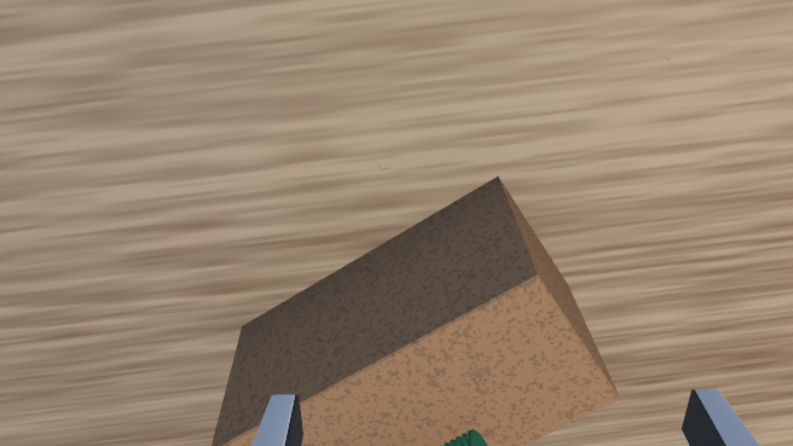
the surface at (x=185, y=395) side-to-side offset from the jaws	left by 0.134 m
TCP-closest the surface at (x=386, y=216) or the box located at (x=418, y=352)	the box located at (x=418, y=352)
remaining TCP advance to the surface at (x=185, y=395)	0.136 m
